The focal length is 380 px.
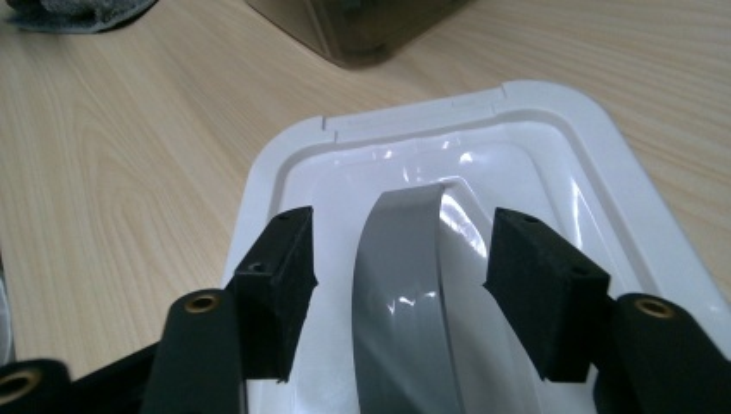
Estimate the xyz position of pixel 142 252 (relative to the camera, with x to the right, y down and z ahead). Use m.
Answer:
(-0.113, 0.023, 0.189)

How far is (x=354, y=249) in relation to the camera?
162 mm

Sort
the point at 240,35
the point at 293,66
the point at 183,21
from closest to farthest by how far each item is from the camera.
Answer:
the point at 293,66
the point at 240,35
the point at 183,21

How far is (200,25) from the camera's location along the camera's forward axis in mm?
319

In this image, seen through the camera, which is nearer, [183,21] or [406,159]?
[406,159]

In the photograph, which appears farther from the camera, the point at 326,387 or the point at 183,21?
the point at 183,21

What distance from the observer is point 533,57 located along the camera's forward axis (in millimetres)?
208

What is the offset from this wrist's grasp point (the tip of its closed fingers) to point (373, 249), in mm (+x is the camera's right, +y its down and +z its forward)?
(-6, 6, 1)

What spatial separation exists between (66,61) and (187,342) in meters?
0.400

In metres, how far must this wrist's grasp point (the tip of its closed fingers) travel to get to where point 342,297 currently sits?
0.052

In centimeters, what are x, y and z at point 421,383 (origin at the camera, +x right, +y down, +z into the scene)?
(1.4, 4.4, 9.3)

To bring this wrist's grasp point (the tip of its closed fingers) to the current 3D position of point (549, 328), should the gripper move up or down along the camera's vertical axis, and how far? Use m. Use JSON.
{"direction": "down", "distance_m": 0.017}

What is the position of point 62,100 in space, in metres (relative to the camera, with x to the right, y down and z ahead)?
(-0.241, -0.085, 0.297)

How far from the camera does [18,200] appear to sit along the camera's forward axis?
236 millimetres

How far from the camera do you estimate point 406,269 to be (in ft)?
0.347

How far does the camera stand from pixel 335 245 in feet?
0.540

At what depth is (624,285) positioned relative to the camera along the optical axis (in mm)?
132

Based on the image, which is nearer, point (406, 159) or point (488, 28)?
point (406, 159)

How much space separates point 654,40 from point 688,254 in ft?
0.417

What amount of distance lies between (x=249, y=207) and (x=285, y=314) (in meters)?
0.111

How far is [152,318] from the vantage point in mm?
166

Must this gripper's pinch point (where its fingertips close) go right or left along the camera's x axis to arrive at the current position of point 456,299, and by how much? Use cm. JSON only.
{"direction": "right", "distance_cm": 2.5}

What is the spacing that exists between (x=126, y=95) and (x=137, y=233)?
0.141 metres

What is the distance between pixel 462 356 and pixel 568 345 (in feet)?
0.206

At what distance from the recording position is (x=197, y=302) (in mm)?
67

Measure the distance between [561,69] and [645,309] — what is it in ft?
0.560

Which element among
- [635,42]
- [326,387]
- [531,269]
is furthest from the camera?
[635,42]
